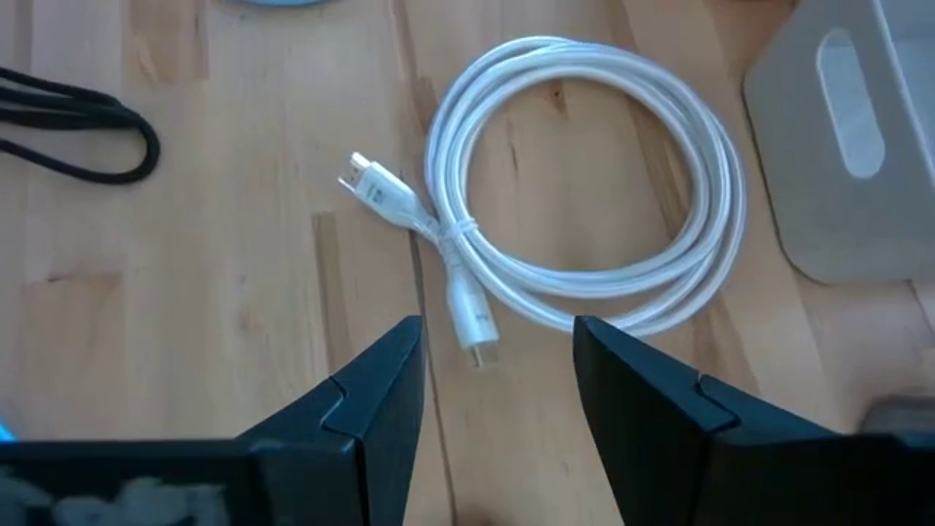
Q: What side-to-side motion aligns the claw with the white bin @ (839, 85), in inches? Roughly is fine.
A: Roughly 5 in right for the white bin @ (839, 85).
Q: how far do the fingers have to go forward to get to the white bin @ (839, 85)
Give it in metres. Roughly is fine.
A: Looks like 0.10 m.
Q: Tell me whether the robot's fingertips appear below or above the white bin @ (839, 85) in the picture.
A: The robot's fingertips appear below the white bin @ (839, 85) in the picture.
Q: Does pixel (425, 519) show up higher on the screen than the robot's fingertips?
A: No.
